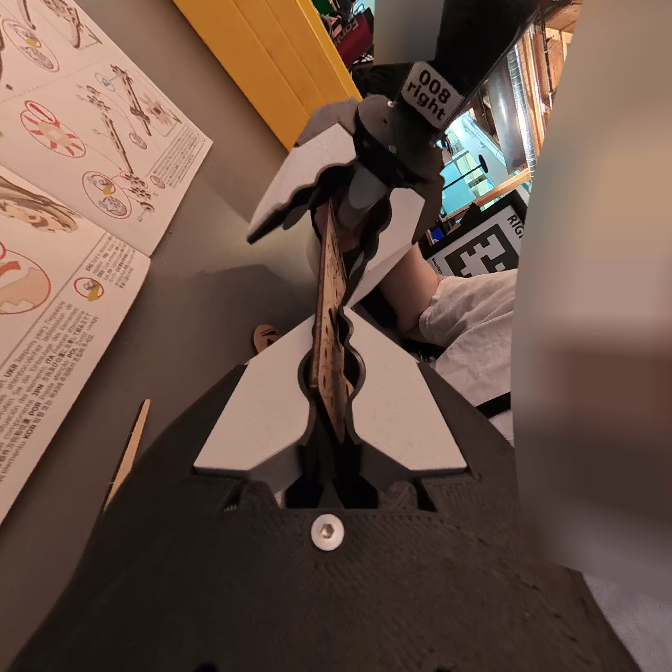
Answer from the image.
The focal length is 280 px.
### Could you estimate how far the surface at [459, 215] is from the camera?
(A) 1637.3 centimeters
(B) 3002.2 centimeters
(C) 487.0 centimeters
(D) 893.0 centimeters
C

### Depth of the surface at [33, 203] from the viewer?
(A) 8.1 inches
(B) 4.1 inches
B

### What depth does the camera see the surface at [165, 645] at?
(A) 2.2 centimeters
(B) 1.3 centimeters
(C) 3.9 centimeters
C

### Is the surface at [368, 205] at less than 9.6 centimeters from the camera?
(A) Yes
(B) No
B

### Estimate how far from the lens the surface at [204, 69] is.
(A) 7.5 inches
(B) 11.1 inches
B

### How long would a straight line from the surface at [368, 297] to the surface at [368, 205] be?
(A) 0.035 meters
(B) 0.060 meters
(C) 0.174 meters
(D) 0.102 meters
C

